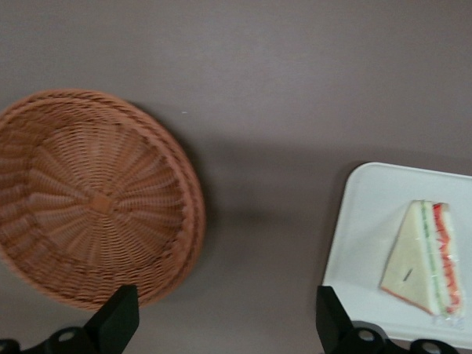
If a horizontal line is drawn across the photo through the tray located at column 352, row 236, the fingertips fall below it.
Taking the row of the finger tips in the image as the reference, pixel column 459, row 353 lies below it.
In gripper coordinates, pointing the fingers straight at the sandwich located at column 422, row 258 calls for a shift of 22.4 cm right and 6.4 cm down.
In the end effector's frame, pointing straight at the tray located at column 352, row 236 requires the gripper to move down.
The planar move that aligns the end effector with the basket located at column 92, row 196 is 20.6 cm left and 0.4 cm up.
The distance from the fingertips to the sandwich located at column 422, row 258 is 30.8 cm.
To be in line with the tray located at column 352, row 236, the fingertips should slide 15.6 cm right.
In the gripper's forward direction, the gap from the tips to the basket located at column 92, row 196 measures 25.8 cm.
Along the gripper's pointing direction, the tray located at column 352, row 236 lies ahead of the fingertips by 26.2 cm.
